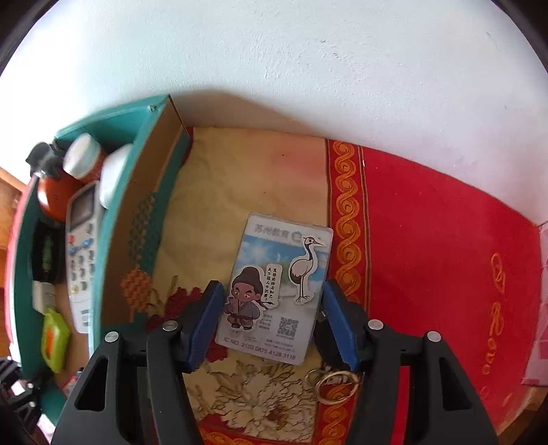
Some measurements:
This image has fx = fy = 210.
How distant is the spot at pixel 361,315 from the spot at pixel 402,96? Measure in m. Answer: 0.144 meters
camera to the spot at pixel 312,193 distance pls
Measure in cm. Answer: 15.5 centimeters
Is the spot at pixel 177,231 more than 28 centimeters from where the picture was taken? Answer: no
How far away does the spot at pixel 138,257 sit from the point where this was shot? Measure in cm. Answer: 11.7 centimeters
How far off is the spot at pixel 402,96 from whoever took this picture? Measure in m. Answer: 0.106 meters
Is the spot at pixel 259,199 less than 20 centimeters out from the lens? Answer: yes
